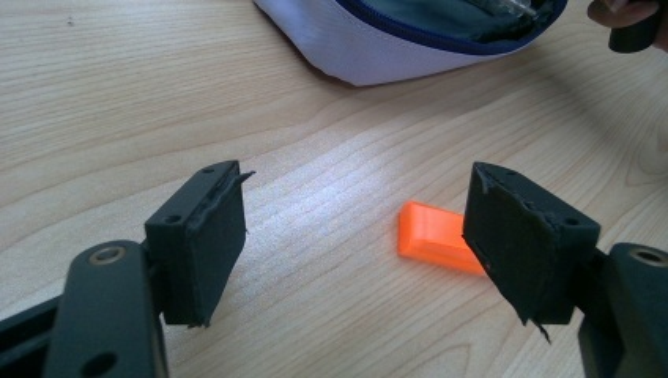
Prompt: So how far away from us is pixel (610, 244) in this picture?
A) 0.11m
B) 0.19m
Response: B

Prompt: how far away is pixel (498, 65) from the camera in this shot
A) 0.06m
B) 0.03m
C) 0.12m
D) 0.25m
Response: D

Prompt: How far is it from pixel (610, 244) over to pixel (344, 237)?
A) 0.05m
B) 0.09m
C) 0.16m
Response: C

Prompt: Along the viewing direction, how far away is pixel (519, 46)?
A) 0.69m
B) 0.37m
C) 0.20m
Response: C

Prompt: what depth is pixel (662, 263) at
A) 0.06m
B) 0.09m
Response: A

